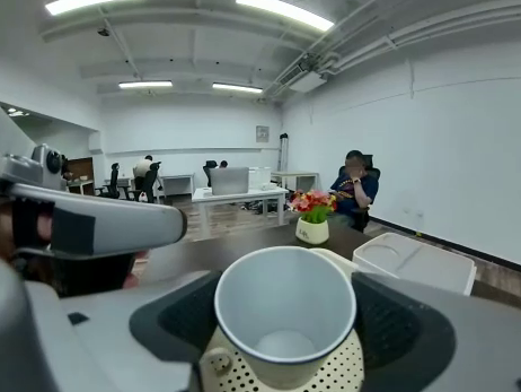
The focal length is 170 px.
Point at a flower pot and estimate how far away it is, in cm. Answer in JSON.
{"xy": [314, 234], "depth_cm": 58.2}
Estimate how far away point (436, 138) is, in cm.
175.6
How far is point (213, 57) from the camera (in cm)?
303.6
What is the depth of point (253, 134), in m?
5.34
